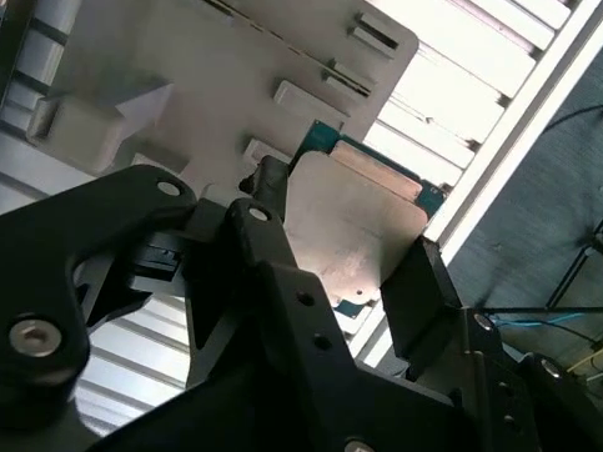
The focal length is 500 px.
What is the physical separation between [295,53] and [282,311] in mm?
309

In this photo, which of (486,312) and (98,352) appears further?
(486,312)

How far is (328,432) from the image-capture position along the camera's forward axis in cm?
6.1

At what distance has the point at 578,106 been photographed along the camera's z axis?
3.958 ft

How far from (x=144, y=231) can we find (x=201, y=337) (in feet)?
0.082

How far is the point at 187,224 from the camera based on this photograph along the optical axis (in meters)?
0.107

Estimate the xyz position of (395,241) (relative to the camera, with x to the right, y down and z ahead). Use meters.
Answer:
(0.028, 0.005, 0.146)

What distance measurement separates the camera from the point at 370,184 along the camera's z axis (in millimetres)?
138

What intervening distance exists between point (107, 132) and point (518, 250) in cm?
130.4

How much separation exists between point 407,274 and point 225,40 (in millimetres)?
267

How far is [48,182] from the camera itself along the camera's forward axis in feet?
1.283

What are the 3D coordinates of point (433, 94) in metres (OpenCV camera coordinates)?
(0.101, -0.100, 0.376)

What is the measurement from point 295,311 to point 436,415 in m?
0.031

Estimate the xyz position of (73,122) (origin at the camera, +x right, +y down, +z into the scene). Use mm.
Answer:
(-106, -48, 233)

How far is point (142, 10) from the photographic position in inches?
13.57

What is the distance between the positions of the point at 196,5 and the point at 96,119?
15.2cm

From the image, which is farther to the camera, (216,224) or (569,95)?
(569,95)

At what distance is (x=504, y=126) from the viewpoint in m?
0.385

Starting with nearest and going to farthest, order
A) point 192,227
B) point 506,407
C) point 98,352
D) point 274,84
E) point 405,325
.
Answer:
1. point 506,407
2. point 192,227
3. point 405,325
4. point 274,84
5. point 98,352

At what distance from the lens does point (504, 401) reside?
3.38 inches

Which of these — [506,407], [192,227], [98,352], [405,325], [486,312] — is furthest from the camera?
[486,312]

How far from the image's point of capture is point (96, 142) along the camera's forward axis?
0.777 feet

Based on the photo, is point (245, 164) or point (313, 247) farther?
point (245, 164)
